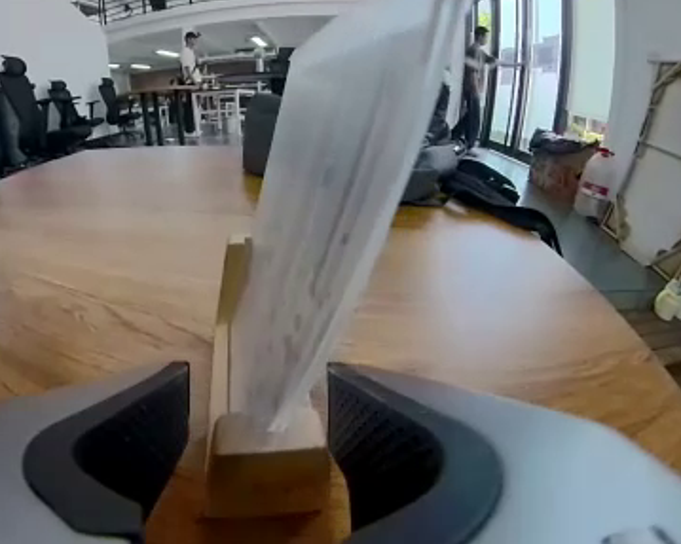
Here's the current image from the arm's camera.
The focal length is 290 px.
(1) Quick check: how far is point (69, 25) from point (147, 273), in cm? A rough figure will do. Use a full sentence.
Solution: The estimated distance from point (147, 273) to point (69, 25) is 512 centimetres.
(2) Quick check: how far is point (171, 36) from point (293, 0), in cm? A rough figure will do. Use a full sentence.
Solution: The estimated distance from point (293, 0) to point (171, 36) is 230 centimetres.
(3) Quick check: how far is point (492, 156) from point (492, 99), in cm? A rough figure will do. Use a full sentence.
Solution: The estimated distance from point (492, 99) to point (492, 156) is 92 centimetres.
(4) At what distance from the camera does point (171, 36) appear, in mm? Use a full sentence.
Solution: Looking through the camera, point (171, 36) is about 3422 millimetres away.
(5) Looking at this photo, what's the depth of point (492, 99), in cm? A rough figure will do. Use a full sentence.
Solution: From the lens, point (492, 99) is about 366 centimetres away.
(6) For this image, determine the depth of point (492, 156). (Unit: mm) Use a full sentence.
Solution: Point (492, 156) has a depth from the camera of 3604 millimetres.
